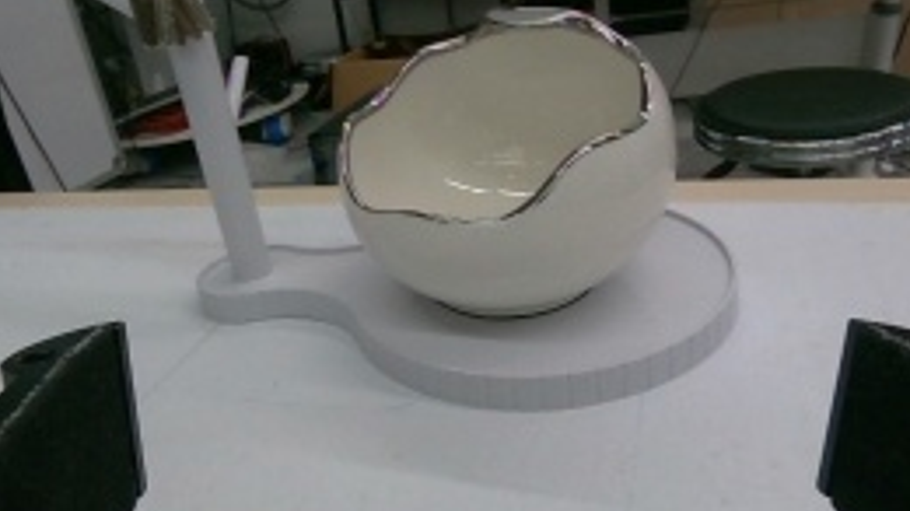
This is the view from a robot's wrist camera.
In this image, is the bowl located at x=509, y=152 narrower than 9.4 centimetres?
No

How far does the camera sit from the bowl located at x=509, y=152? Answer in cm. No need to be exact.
34

